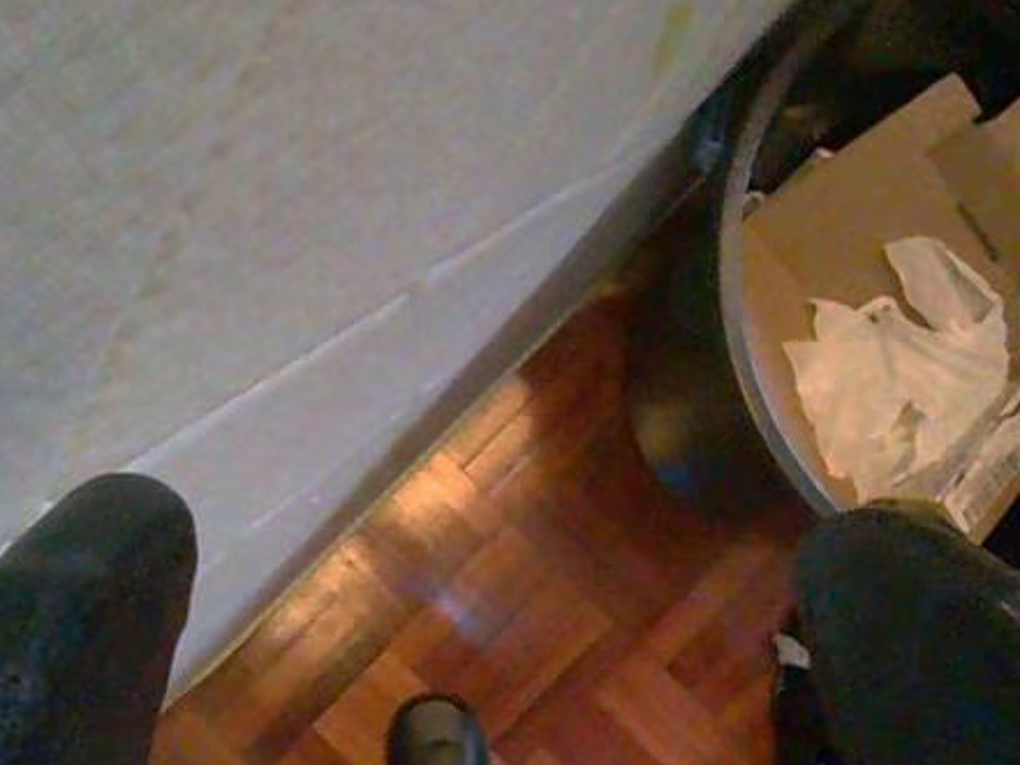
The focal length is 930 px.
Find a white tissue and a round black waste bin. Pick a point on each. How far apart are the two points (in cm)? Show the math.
White tissue: pixel (893, 387), depth ≈ 49.2 cm
Round black waste bin: pixel (1011, 15), depth ≈ 43.0 cm
Difference across the image ≈ 17.0 cm
Depth difference = 49.2 − 43.0 = 6.2 cm
Straight-line distance = √(difference across the image² + depth difference²) = √(17.0² + 6.2²) = 18.1 cm
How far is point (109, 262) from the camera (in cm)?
10.6
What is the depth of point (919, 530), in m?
0.088
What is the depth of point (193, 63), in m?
0.092
